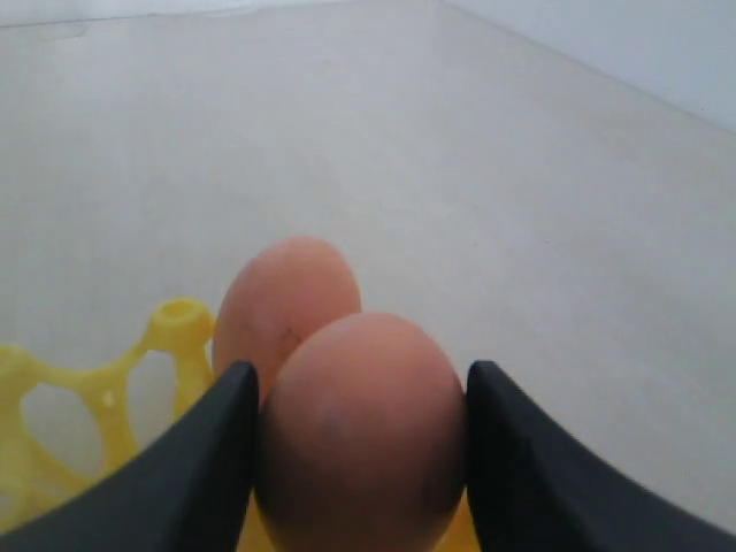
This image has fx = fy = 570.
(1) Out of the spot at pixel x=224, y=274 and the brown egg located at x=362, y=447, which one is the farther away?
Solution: spot at pixel x=224, y=274
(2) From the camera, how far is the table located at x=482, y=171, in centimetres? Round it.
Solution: 35
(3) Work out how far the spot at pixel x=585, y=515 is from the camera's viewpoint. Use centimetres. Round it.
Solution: 7
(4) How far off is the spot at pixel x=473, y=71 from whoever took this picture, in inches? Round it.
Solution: 20
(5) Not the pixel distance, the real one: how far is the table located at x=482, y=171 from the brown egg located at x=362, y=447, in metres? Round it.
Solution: 0.27
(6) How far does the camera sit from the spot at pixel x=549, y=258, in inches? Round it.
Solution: 11
